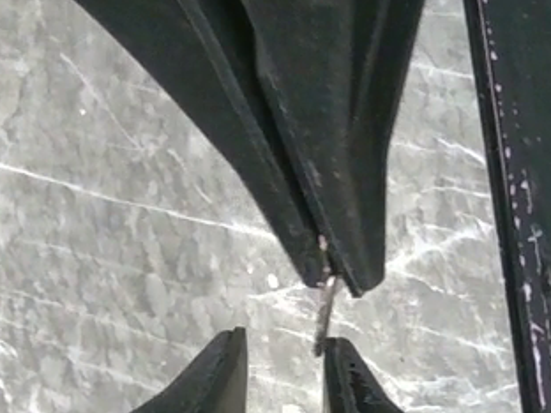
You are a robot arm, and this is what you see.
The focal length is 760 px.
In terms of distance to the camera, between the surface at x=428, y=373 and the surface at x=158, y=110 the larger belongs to the surface at x=158, y=110.
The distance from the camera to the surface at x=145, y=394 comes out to 45.5 centimeters.
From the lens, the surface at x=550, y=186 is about 43.4 centimeters away.
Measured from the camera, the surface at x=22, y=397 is 47.1 centimeters away.
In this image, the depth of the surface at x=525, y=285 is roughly 42.3 centimeters.
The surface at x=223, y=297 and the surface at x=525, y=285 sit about 17.7 centimeters from each other.
